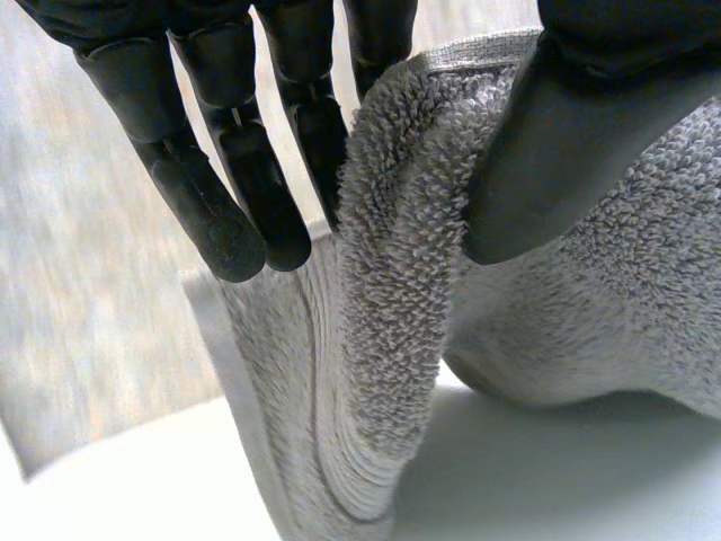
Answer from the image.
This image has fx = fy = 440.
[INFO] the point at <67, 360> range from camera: 55cm.
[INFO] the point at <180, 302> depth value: 58cm.
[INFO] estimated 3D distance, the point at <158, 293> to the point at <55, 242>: 13cm.
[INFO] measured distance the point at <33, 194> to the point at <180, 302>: 21cm.
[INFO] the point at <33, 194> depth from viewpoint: 53cm.
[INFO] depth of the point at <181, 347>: 59cm.
